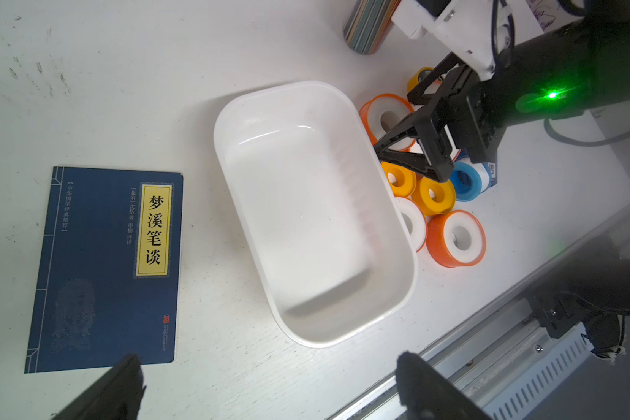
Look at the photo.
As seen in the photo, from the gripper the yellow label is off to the left.
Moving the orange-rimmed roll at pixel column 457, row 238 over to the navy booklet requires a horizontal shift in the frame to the left.
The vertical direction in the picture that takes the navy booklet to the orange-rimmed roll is up.
